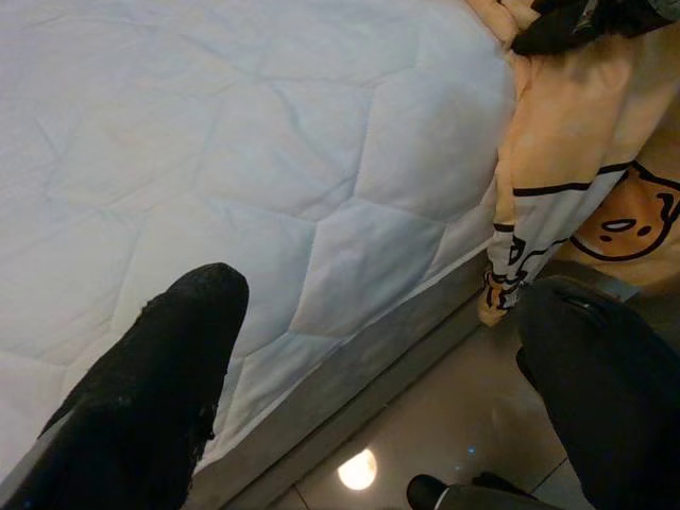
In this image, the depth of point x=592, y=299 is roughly 80 millimeters.
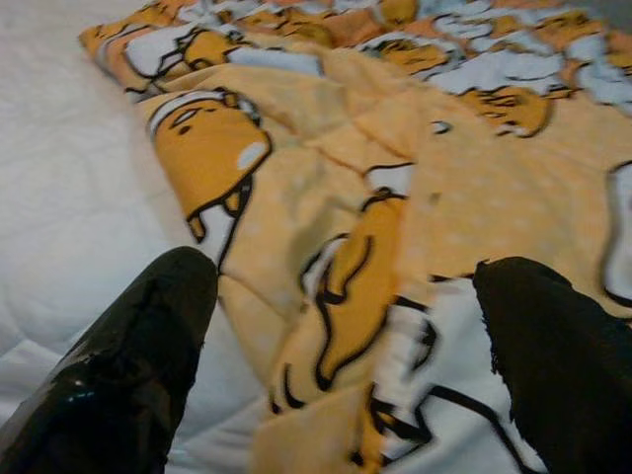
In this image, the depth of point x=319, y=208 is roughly 296 millimeters.
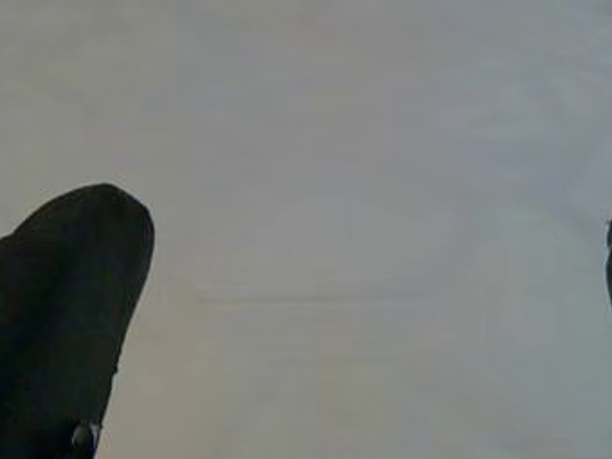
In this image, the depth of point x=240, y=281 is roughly 370 millimeters.
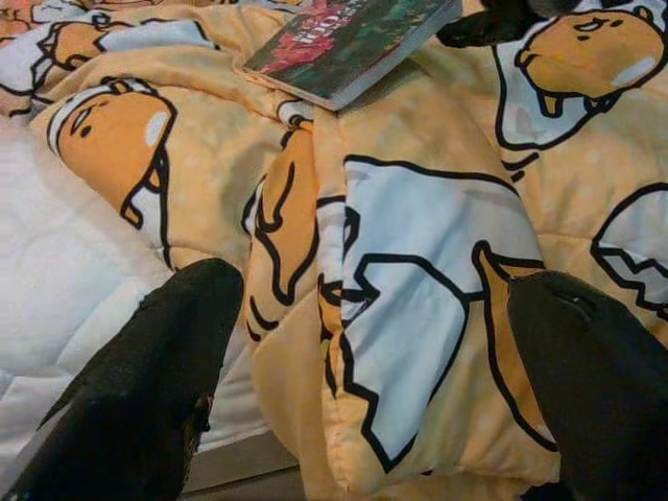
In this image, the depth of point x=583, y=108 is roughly 337 millimeters.
